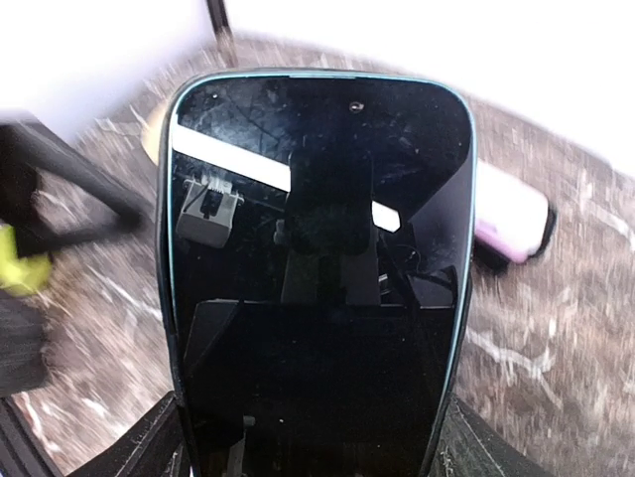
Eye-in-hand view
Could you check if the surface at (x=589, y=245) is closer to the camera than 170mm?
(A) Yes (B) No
B
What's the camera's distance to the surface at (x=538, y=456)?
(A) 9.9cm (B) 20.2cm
B
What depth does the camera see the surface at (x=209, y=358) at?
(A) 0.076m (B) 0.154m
A
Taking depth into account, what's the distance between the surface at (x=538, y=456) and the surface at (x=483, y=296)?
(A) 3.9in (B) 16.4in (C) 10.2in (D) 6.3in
D
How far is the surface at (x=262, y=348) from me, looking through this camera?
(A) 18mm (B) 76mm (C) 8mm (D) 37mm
B
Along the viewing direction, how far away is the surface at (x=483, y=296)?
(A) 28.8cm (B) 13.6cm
A
